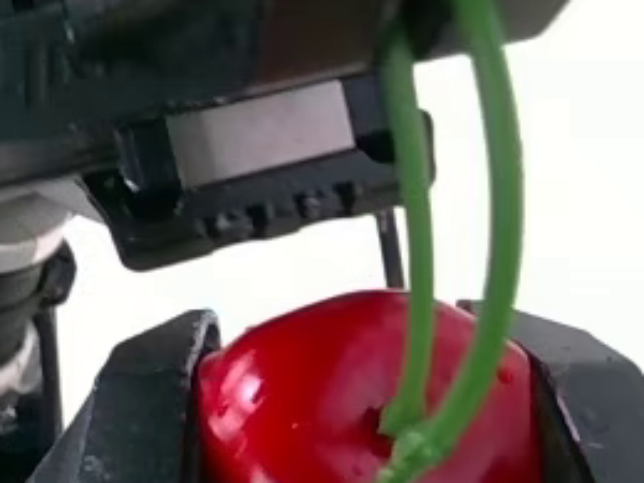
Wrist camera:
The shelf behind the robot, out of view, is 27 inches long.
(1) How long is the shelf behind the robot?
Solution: The shelf behind the robot is 27 inches long.
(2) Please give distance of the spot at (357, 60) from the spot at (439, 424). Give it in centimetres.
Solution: around 2.7 centimeters
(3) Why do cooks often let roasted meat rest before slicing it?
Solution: Resting helps the meat keep more of its juices when it's cut.
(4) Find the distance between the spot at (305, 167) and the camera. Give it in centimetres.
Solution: around 11.1 centimeters
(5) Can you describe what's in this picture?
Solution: A shiny red, cherry-like object with two green stems is between the dark fingers of a gripper, against a plain white background.
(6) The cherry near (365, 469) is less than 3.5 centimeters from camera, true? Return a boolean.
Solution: false
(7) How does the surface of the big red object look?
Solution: Smooth and glossy, with bright highlights
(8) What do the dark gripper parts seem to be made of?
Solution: Black plastic or rubber
